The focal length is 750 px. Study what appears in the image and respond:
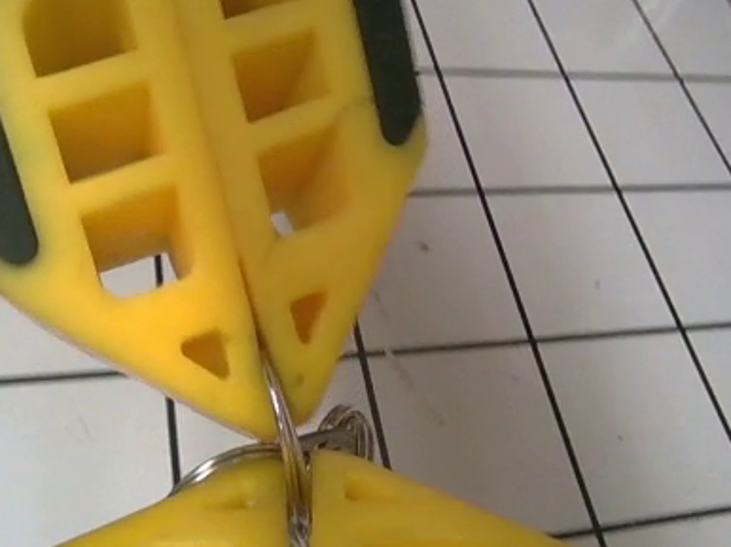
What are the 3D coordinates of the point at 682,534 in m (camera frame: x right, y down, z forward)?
(0.156, 0.129, 0.398)

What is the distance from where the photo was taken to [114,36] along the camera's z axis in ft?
0.260

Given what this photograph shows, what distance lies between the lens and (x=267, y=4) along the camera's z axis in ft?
0.288

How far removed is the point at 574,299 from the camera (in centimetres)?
45.1

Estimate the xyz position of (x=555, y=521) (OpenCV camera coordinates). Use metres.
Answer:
(0.091, 0.119, 0.381)

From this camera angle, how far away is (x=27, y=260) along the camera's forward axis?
7.2cm

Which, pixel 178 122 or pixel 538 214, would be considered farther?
pixel 538 214

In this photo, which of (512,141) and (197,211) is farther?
(512,141)

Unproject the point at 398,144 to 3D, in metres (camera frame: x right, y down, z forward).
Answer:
(0.004, -0.015, 0.086)

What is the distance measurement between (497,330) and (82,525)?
0.234 meters

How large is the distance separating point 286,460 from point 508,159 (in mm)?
428

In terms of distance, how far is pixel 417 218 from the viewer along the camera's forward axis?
44.6 cm

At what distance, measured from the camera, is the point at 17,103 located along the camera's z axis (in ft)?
0.227

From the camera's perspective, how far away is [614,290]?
463mm

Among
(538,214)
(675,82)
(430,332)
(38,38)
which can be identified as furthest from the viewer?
(675,82)

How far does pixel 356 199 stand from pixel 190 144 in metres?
0.020

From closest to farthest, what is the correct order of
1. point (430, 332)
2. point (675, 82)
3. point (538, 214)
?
point (430, 332), point (538, 214), point (675, 82)

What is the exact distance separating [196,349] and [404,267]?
345 millimetres

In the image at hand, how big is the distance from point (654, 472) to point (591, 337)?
7.6cm

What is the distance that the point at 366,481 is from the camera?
0.084 metres

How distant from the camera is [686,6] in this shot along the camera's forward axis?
0.638 metres

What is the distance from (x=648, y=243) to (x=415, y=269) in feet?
0.533

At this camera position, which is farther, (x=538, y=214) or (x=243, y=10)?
(x=538, y=214)
